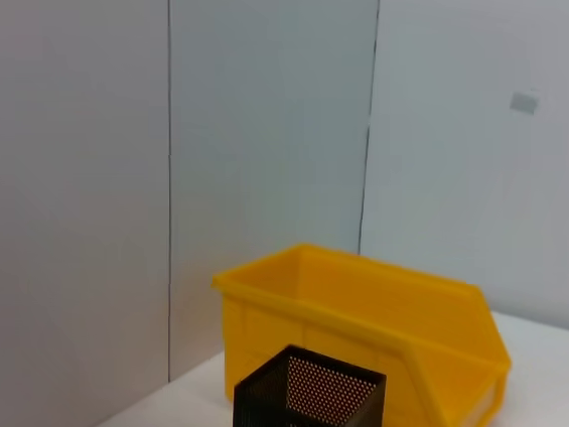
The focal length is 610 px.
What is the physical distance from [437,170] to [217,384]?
0.41 meters

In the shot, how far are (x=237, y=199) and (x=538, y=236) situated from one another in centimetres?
39.2

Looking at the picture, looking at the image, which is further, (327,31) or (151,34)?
(327,31)

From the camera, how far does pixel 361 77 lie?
2.594 ft

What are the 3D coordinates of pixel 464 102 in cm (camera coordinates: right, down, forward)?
(22.4, -13.9, 77.6)

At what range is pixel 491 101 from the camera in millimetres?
761

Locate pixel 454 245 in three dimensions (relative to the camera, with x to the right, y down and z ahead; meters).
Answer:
(0.223, 0.042, 0.817)

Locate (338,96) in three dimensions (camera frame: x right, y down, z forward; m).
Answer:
(0.066, -0.143, 0.749)

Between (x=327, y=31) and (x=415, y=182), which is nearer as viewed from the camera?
(x=327, y=31)

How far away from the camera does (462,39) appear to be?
76.2 cm

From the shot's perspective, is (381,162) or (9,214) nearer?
(9,214)

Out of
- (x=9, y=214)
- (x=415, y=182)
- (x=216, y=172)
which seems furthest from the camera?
(x=415, y=182)

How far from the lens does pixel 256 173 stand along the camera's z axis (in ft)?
2.06

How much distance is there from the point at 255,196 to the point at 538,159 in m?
0.35

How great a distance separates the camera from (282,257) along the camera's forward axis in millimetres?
587

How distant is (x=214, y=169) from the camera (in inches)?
22.42

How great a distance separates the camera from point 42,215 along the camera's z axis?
41.9 centimetres

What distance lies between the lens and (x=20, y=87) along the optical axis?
38.7 centimetres

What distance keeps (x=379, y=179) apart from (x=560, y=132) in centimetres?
22.9

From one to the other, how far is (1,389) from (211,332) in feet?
0.76

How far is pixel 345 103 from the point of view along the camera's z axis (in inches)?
30.23

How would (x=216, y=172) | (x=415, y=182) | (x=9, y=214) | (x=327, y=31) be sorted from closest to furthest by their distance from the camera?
(x=9, y=214) < (x=216, y=172) < (x=327, y=31) < (x=415, y=182)

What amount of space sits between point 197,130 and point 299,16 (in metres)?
0.19
